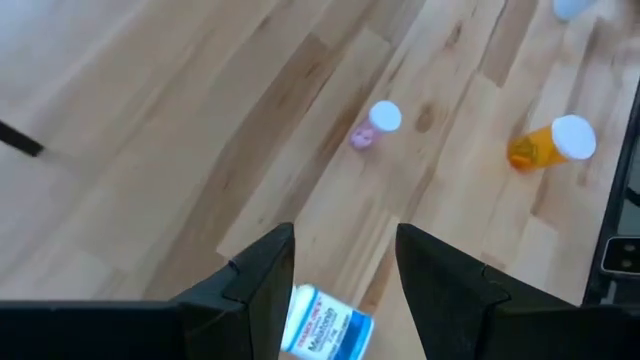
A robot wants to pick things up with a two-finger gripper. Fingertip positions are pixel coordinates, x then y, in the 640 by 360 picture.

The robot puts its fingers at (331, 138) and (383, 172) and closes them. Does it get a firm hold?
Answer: No

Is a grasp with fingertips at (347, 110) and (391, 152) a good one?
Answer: Yes

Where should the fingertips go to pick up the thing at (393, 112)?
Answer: [[353, 110], [389, 149]]

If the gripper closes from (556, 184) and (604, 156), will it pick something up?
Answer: No

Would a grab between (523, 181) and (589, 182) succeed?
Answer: No

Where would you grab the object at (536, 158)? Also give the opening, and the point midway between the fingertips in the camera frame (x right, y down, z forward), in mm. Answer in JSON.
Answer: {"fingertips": [[536, 117], [561, 176]], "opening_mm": 66, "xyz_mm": [236, -38, 334]}

